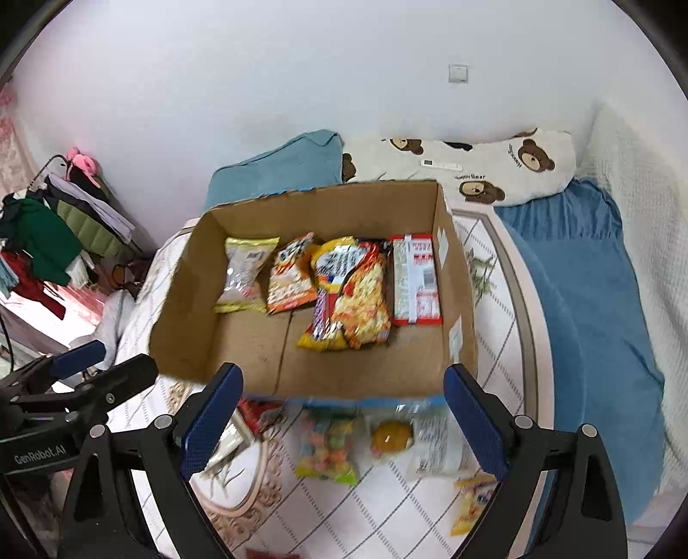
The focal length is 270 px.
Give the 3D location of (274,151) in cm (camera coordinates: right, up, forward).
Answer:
(-31.7, 66.3, 109.9)

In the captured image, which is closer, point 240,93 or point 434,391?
point 434,391

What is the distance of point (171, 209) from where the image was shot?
147.3cm

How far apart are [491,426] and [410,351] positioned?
24.4 cm

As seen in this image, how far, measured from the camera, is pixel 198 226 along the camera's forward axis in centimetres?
35.0

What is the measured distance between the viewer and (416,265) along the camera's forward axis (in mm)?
351

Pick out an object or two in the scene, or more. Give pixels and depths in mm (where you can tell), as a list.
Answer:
- colourful candy bag [329, 447]: 273 mm
- yellow ball [391, 436]: 261 mm
- cardboard box [258, 366]: 333 mm
- blue blanket [594, 310]

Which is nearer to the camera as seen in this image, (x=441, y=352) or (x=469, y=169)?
(x=441, y=352)

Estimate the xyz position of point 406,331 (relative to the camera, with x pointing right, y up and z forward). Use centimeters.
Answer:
(7.9, -4.8, 31.9)

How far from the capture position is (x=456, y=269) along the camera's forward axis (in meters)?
0.254

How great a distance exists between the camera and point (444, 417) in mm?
251

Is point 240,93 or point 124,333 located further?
point 240,93

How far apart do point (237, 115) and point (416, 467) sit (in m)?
1.353

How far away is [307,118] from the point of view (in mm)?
972

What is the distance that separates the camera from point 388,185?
1.019 ft

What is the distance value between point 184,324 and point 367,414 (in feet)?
0.867

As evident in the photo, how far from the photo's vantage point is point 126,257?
5.624 ft

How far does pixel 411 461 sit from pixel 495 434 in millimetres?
244
